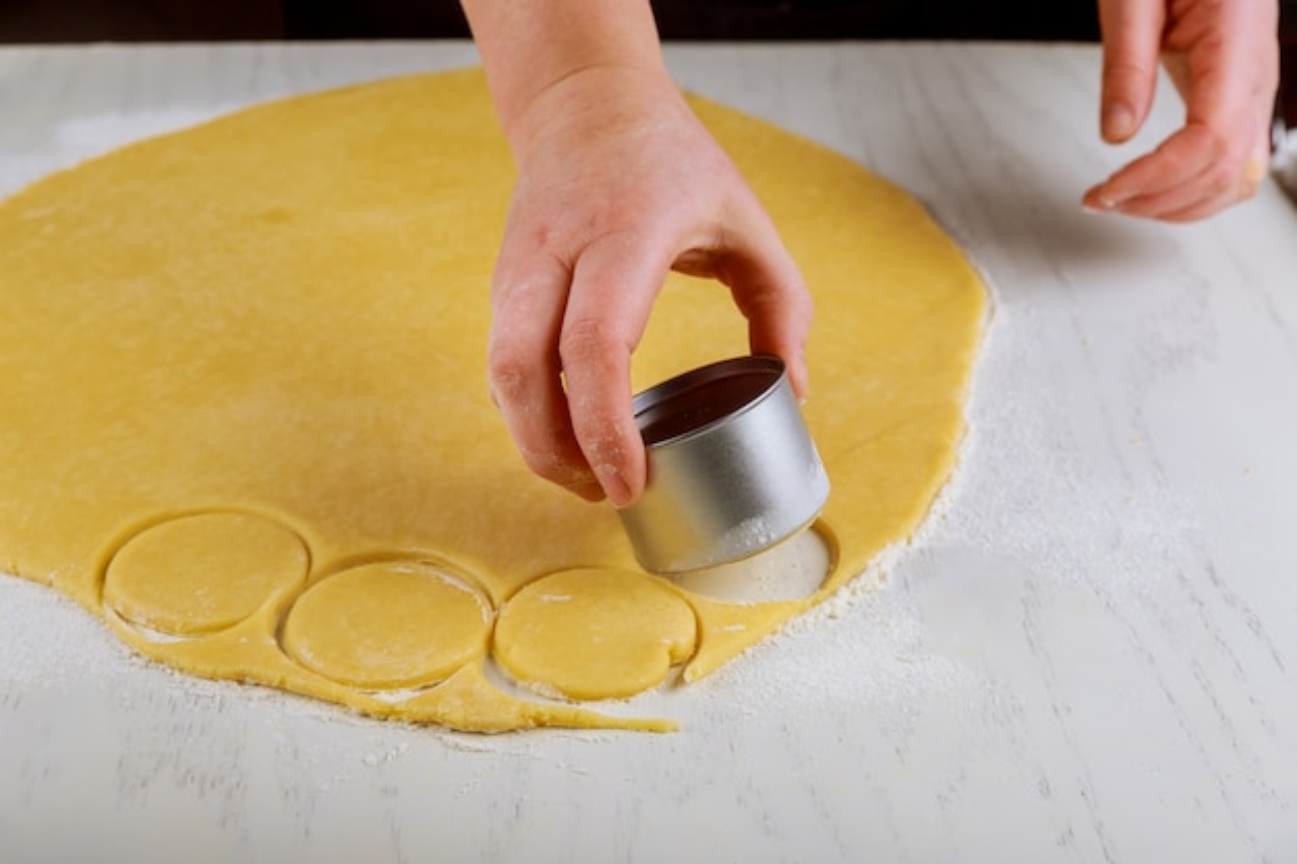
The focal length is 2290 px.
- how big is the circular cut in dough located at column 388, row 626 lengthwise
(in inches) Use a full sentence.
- Tip to tip, the circular cut in dough located at column 388, row 626 measures about 2.9 in.
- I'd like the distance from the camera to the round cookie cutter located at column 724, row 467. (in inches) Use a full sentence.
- The depth of the round cookie cutter located at column 724, row 467 is 31.1 in.
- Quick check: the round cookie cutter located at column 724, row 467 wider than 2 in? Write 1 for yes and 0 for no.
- 1
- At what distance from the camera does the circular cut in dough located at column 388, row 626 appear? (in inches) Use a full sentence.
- The photo places the circular cut in dough located at column 388, row 626 at a depth of 32.1 in.
